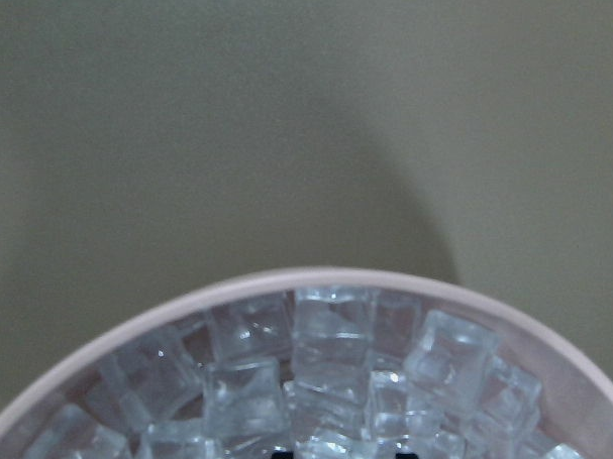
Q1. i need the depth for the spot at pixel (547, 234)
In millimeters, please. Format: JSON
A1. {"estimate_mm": 217}

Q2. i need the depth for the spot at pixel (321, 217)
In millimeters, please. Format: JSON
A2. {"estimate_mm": 203}

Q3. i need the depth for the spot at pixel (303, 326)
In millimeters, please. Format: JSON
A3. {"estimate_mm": 132}

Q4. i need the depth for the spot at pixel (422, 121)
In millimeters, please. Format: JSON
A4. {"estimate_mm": 202}

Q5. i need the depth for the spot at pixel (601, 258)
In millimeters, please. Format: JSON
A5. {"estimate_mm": 222}

